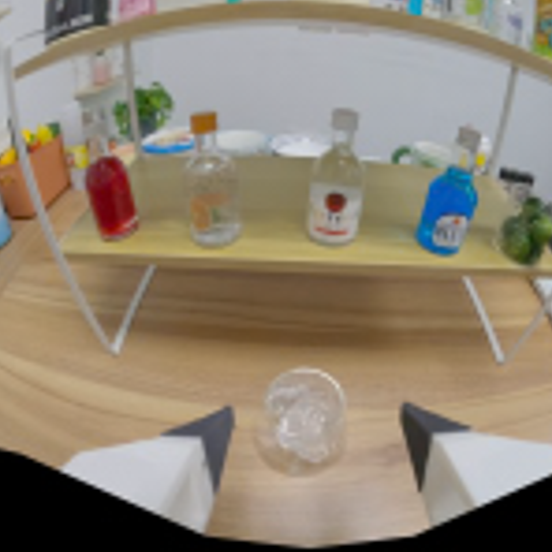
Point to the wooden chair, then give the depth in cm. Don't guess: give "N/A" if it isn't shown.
N/A

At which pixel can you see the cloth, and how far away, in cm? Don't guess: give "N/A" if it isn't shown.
N/A

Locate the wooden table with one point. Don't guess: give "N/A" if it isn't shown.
column 61, row 378

